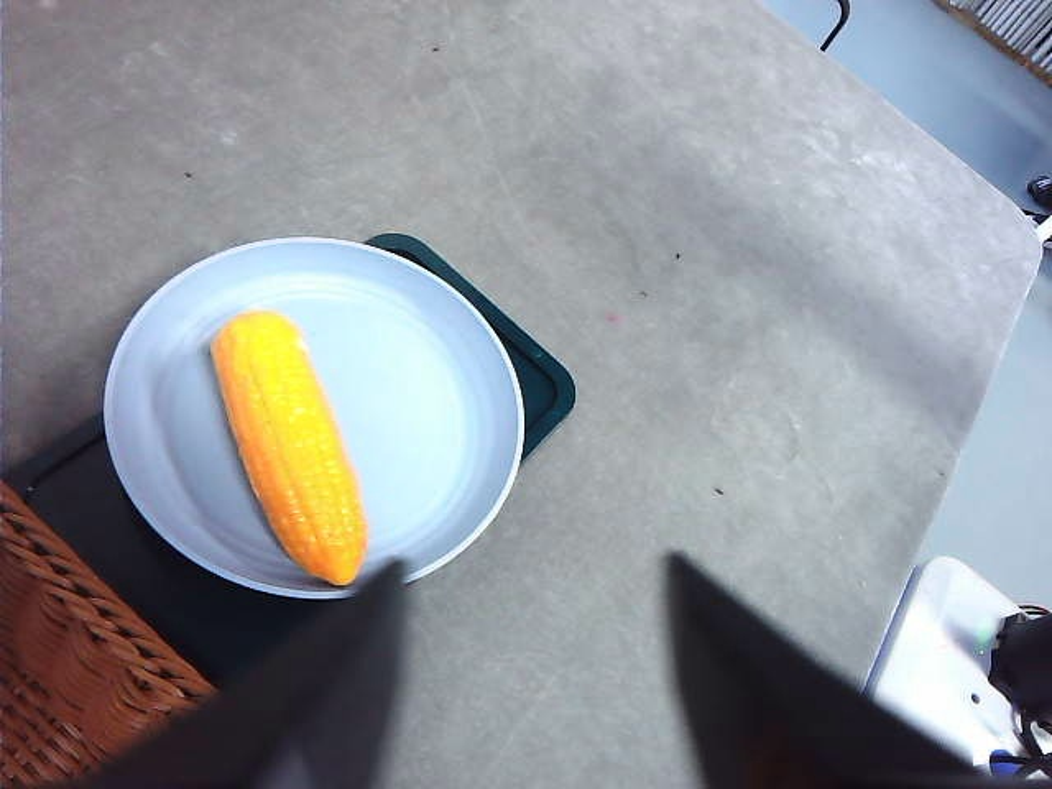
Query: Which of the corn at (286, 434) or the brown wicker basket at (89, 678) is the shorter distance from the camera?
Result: the brown wicker basket
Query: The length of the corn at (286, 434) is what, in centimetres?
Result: ~13.9 cm
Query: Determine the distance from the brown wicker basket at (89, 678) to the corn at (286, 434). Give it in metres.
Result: ~0.121 m
